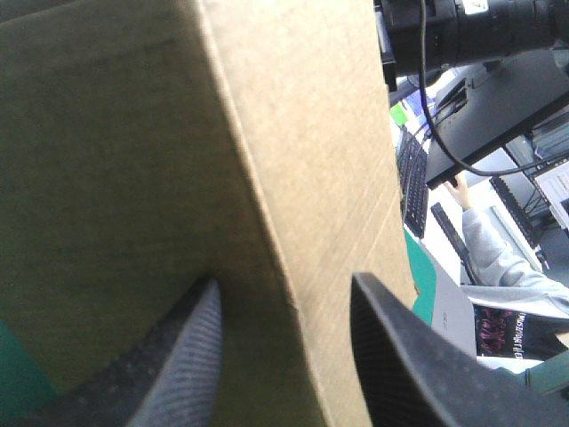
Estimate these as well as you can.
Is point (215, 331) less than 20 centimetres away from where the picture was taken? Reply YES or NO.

YES

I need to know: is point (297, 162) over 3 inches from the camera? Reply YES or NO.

YES

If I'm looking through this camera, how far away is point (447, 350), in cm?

That's 8 centimetres.

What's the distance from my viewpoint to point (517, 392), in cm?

Close to 7 centimetres.

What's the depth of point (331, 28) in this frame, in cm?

Roughly 16 centimetres.

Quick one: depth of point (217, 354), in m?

About 0.11 metres from the camera.

